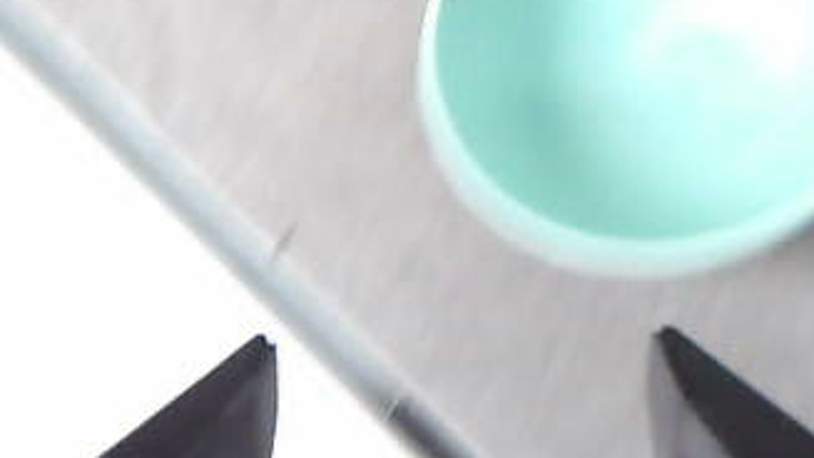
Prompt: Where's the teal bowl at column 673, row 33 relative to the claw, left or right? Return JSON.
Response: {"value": "right"}

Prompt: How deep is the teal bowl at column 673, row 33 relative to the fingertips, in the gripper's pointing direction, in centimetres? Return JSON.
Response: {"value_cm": 20.4}

